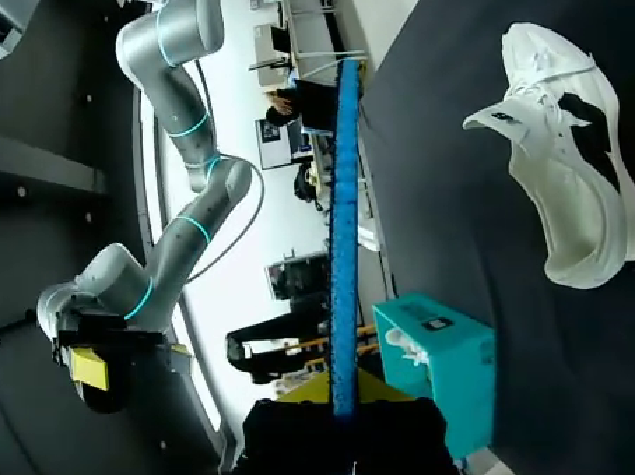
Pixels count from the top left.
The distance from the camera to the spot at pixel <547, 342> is 0.307 metres.
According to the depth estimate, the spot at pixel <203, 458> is 2.819 metres from the camera.
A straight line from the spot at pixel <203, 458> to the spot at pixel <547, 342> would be 4.117 metres long.
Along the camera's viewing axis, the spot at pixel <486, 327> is 0.464 metres out.
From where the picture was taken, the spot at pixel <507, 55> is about 0.235 metres away.
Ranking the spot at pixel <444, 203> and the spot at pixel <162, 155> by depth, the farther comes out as the spot at pixel <162, 155>.
